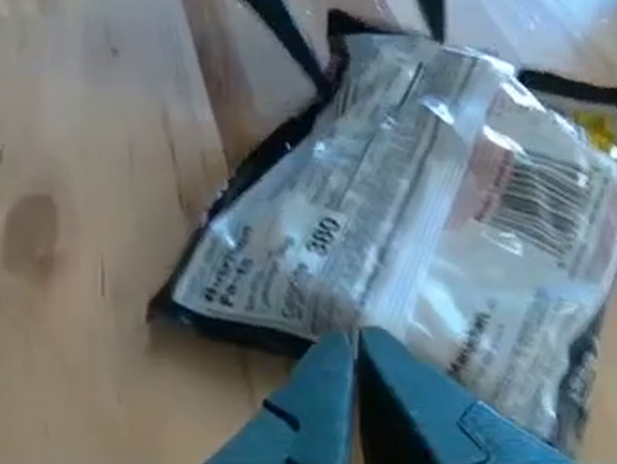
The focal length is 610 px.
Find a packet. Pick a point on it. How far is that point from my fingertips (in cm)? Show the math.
Where the fingertips would meet: at (358, 352), depth ≈ 10.9 cm
Packet: at (425, 216), depth ≈ 16.6 cm
Ahead = object depth − fingertip depth = 16.6 − 10.9 = 5.7 cm
Right of the fingertips ≈ 2.4 cm
Down from the fingertips ≈ -2.7 cm
Distance = √(ahead² + right² + down²) = √(5.7² + 2.4² + (-2.7)²) = 6.7 cm
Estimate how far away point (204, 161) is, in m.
0.21
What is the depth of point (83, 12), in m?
0.25
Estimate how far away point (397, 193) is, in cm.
17.1
